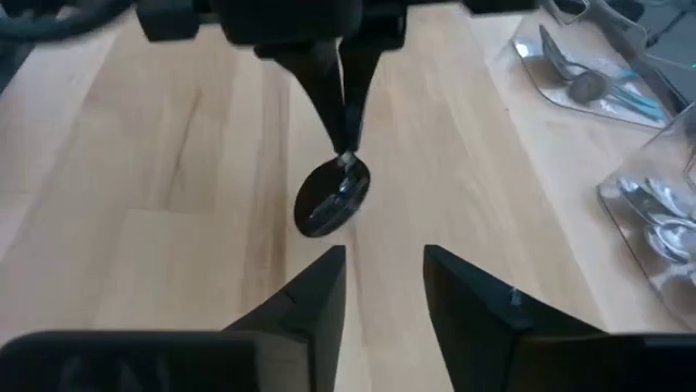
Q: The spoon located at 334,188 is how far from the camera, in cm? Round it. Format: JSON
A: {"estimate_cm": 19}
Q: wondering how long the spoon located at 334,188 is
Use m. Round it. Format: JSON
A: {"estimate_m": 0.05}
